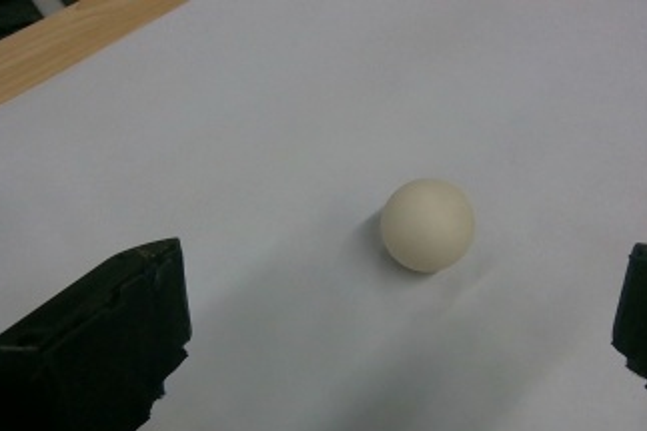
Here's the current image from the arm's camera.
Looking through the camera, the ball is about 174 mm away.
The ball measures 39 mm across.
